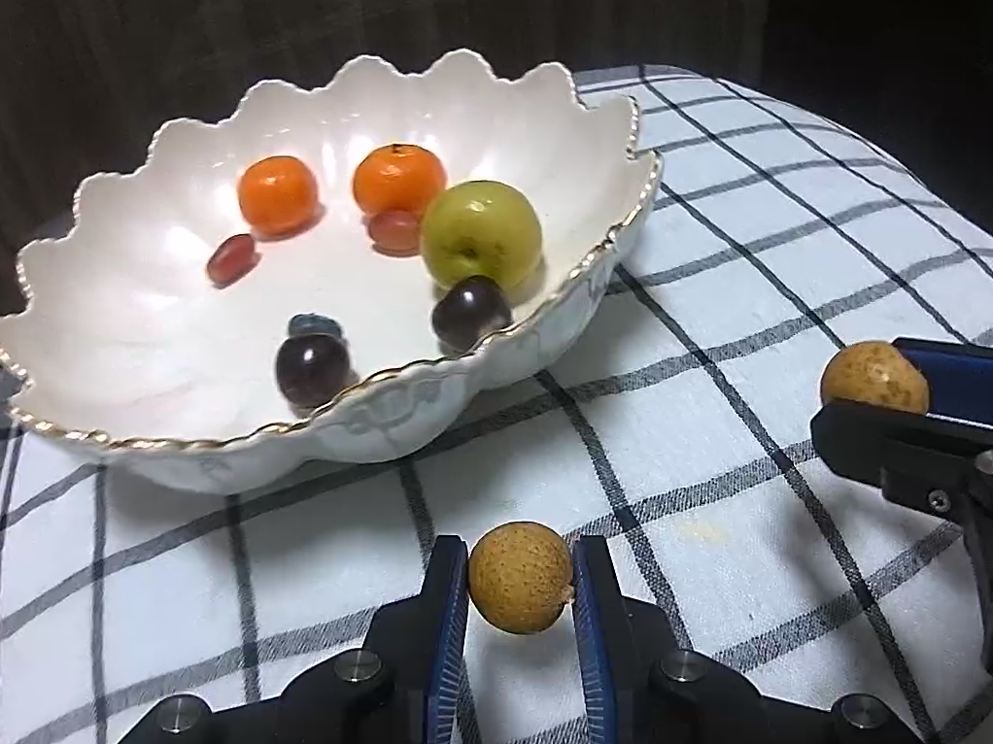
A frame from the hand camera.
Seen through the front of a slide of this image, which side holds the white scalloped bowl at (139,362), left or right? Answer: Left.
Pulled directly away from the camera, would the small brown speckled fruit at (517,573) lead the way ahead of the apple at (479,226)? Answer: No.
If the two were slid sideways, each keeping its distance from the camera, until they overlapped in the picture, which of the dark grape at (474,306) or the small brown speckled fruit at (517,573) would be on top? Answer: The small brown speckled fruit.
